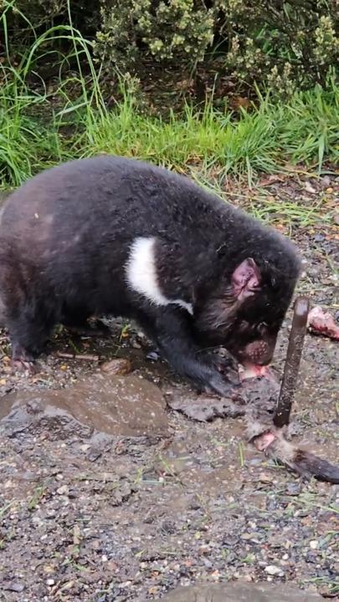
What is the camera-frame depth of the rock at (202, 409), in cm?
378.1
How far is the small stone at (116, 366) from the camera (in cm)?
398.4
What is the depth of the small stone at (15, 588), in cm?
280.7
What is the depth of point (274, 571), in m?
2.850
